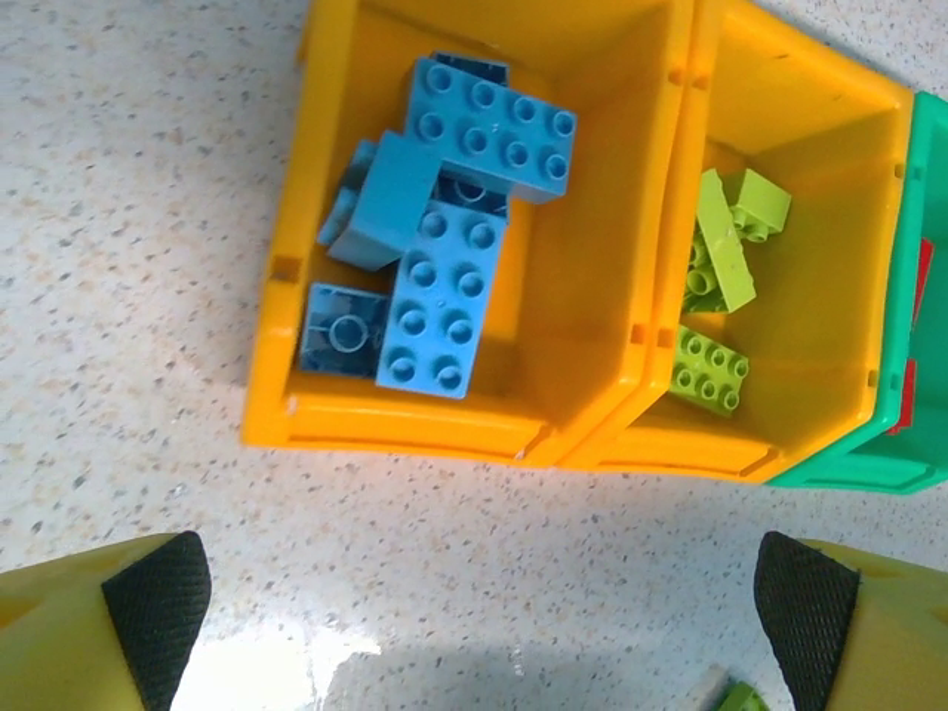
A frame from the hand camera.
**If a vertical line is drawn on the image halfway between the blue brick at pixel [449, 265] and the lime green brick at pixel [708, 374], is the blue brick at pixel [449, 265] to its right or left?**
Left

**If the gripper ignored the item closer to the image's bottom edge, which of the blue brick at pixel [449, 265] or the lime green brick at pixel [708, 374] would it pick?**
The blue brick

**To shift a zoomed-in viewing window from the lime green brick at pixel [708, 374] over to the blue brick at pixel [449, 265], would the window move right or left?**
Left

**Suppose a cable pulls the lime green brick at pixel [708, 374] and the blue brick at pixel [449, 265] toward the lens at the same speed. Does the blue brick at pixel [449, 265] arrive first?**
Yes

